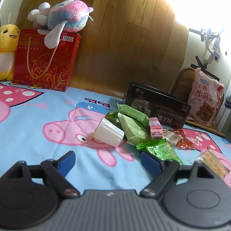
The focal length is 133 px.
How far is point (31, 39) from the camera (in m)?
0.305
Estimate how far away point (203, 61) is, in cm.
47.0
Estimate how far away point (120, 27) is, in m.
0.401
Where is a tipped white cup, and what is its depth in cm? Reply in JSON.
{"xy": [108, 132], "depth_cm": 20.4}
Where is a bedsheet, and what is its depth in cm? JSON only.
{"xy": [26, 124], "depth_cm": 20.0}
